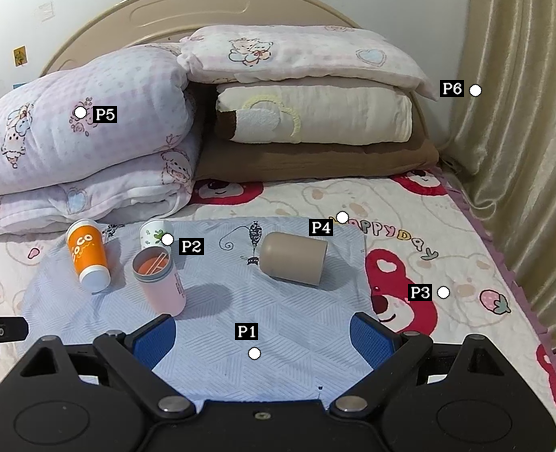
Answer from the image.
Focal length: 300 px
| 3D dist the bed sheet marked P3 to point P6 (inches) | 34 |
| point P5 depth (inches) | 18 |
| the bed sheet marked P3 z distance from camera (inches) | 20 |
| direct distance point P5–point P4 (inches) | 24 |
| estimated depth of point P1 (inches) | 16 |
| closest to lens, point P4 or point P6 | point P4 |
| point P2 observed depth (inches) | 20 |
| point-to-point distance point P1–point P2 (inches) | 10 |
